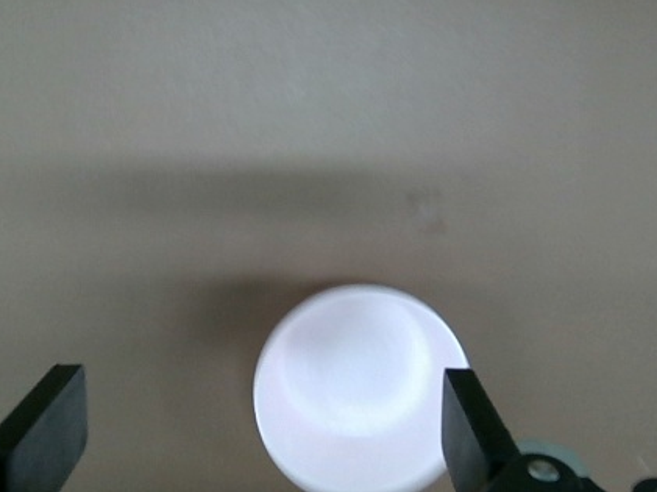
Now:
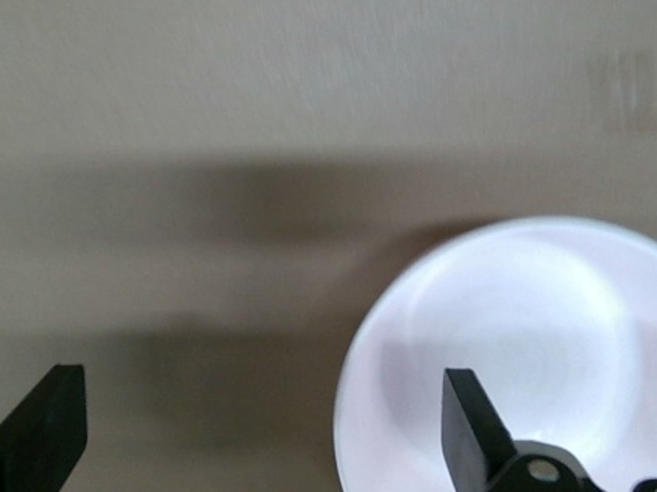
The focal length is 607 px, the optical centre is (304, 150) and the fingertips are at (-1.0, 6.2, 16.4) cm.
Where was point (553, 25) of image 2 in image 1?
[387, 171]
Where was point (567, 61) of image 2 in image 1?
[395, 191]
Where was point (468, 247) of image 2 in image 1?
[338, 298]
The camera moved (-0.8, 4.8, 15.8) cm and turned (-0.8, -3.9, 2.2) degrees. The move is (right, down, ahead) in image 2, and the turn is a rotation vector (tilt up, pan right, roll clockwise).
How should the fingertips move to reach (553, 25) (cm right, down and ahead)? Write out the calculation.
Match in image 1: (387, 171)
Lens distortion: small
With the camera's turn undone = (387, 171) rotated by (0.8, 3.9, -2.2) degrees = (430, 159)
Shift in y = 159 - 25 = 134 px
Pixels from centre = 159 - 150 = 9 px
Depth = (focal length * move down - pixels from centre * move ahead) / shift = (607 * 4.8 - 9 * 15.8) / 134 = (2913.6 - 142.2) / 134 = 2771.4 / 134 = 20.7 cm
Right of the camera = (x - centre x) * depth / focal length = (553 - 304) * 20.7 / 607 = 8.5 cm
Down from the camera = (y - centre y) * depth / focal length = (25 - 150) * 20.7 / 607 = -4.3 cm
Offset = (right, down, depth) - fingertips = (8.5, -4.3, 20.7) - (-1.0, 6.2, 16.4) = (9.5, -10.5, 4.3) cm
Between the fingers? no
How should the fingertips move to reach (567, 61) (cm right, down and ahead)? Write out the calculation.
Match in image 1: (395, 191)
Lens distortion: small
With the camera's turn undone = (395, 191) rotated by (0.8, 3.9, -2.2) degrees = (439, 179)
Shift in x = 439 - 567 = -128 px
Pixels from centre = 439 - 304 = 135 px
Depth = (focal length * move right - pixels from centre * move ahead) / shift = (607 * (-0.8) - 135 * 15.8) / (-128) = (-485.6 - 2133) / (-128) = -2618.6 / (-128) = 20.5 cm
Right of the camera = (x - centre x) * depth / focal length = (567 - 304) * 20.5 / 607 = 8.9 cm
Down from the camera = (y - centre y) * depth / focal length = (61 - 150) * 20.5 / 607 = -3.0 cm
Offset = (right, down, depth) - fingertips = (8.9, -3.0, 20.5) - (-1.0, 6.2, 16.4) = (9.9, -9.2, 4.1) cm
Between the fingers? no
